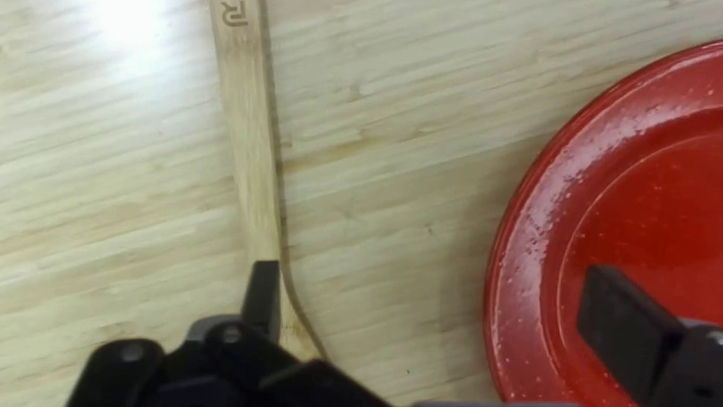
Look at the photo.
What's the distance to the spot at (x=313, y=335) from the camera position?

Roughly 30.6 cm.

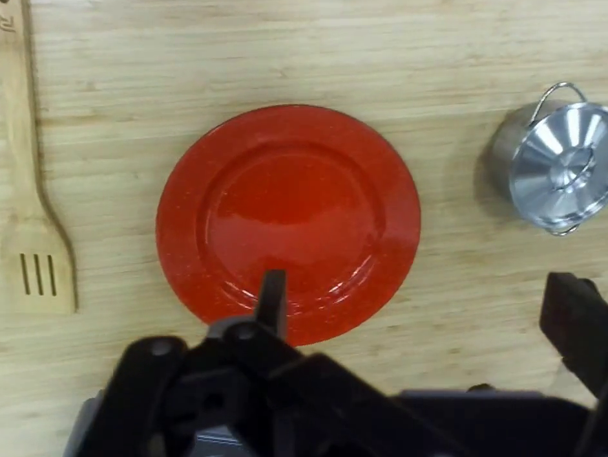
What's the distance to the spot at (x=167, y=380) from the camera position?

Roughly 9.9 cm.

